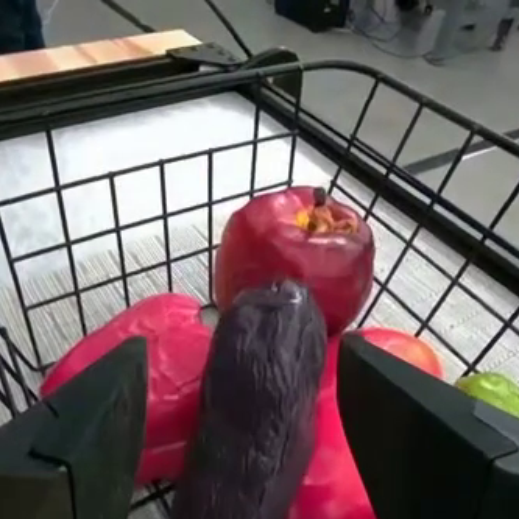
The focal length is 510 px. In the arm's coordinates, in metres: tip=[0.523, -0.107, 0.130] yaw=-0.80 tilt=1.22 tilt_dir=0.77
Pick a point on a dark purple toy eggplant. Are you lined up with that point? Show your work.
Dark purple toy eggplant: at (254, 388)
Spot straight below the gripper: (238, 484)
Gap right in the image ≈ 0.004 m
Gap up in the image ≈ 0.023 m
Image right, in the arm's axes = (cos(yaw), sin(yaw)) = (cos(-0.80), sin(-0.80)) = (0.697, -0.717)
Image up, in the arm's axes = (-sin(yaw), cos(yaw)) = (0.717, 0.697)
Move = gap right · image right + gap up · image up = 0.004 · (0.697, -0.717) + 0.023 · (0.717, 0.697) = (0.019, 0.013) m
Target = tip + move = (0.523, -0.107) + (0.019, 0.013) = (0.542, -0.094) m
Distance to move = √(0.019² + 0.013²) = 0.023 m
Lined up (within 0.02 m)? 0.023 ≥ 0.02, so no
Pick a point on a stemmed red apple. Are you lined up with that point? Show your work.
Stemmed red apple: at (295, 248)
Spot straight below the gripper: (238, 484)
Gap right in the image ≈ 0.026 m
Gap up in the image ≈ 0.099 m
Image right, in the arm's axes = (cos(yaw), sin(yaw)) = (cos(-0.80), sin(-0.80)) = (0.697, -0.717)
Image up, in the arm's axes = (-sin(yaw), cos(yaw)) = (0.717, 0.697)
Move = gap right · image right + gap up · image up = 0.026 · (0.697, -0.717) + 0.099 · (0.717, 0.697) = (0.089, 0.050) m
Target = tip + move = (0.523, -0.107) + (0.089, 0.050) = (0.612, -0.057) m
Distance to move = √(0.089² + 0.050²) = 0.102 m
Lined up (within 0.02 m)? 0.102 ≥ 0.02, so no
